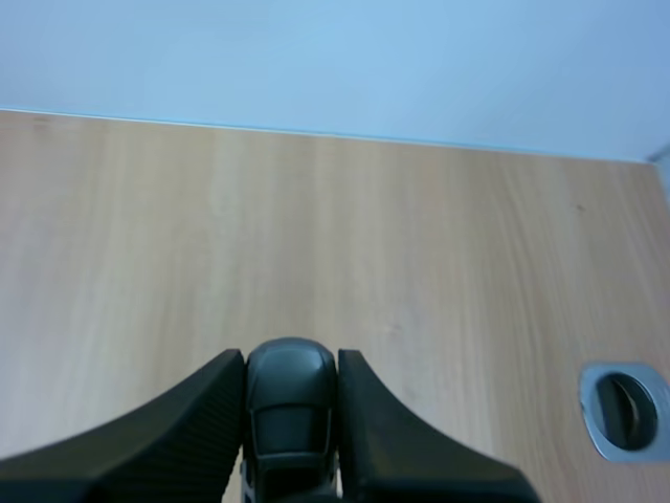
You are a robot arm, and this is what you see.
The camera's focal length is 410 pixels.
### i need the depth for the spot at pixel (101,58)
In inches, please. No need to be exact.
10 inches

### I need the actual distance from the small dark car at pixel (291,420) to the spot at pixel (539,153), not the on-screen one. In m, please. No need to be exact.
0.36 metres

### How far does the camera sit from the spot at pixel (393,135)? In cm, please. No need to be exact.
35 centimetres

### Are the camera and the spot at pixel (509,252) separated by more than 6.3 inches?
yes

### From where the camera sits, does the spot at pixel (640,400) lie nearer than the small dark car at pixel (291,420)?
no

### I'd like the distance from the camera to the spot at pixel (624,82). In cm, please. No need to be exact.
29 centimetres

